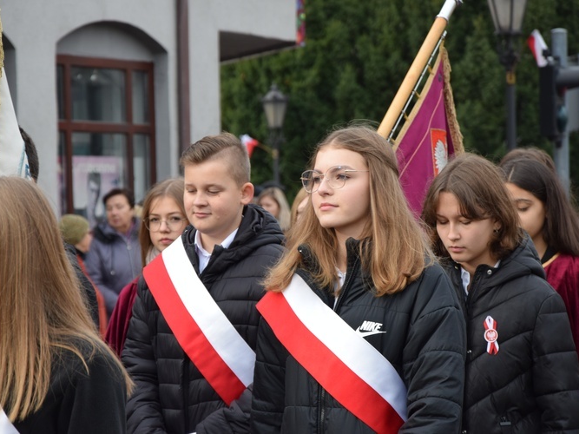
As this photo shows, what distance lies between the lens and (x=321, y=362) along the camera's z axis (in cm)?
634

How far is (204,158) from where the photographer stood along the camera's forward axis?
8.12m

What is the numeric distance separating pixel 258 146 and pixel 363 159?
51640 millimetres

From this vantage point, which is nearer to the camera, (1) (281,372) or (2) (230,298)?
(1) (281,372)

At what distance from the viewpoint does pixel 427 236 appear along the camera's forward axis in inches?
272

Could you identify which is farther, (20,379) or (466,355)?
(466,355)

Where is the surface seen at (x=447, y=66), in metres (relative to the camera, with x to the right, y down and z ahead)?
(0.87, -0.83, 10.68)

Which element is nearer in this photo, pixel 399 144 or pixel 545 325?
pixel 545 325

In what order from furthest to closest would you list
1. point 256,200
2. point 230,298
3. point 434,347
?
point 256,200, point 230,298, point 434,347

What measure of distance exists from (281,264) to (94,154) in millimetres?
13631

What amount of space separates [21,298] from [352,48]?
52.5 m

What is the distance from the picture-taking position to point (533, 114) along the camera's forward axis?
48031 mm

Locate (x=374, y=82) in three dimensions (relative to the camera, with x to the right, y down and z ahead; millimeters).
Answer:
(2338, -3710, 53435)

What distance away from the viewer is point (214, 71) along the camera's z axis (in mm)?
21159

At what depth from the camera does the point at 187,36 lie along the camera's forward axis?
20.5 m

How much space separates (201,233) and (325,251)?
1.60 metres

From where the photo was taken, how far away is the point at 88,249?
15.9m

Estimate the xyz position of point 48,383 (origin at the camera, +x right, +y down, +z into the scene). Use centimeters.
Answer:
(-56, 38, 447)

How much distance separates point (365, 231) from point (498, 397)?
79 cm

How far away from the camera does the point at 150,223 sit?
10057 millimetres

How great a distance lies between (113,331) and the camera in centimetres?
966

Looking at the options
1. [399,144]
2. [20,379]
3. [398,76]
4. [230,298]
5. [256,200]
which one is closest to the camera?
[20,379]

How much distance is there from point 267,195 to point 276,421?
450 inches
